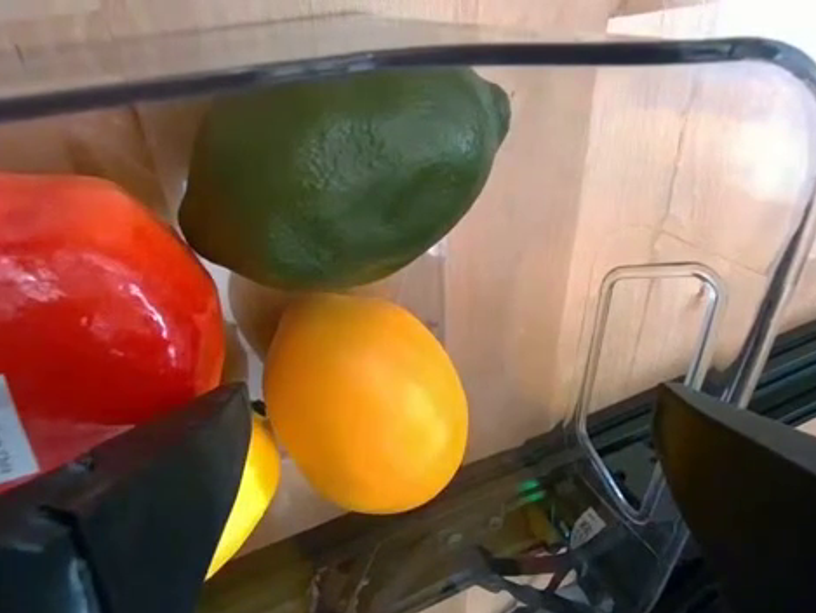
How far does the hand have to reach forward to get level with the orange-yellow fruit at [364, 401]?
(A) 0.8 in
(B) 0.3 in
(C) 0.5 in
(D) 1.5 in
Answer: D
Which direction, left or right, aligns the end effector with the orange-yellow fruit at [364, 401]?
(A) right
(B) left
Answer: B
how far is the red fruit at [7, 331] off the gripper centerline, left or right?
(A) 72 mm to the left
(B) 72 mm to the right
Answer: A
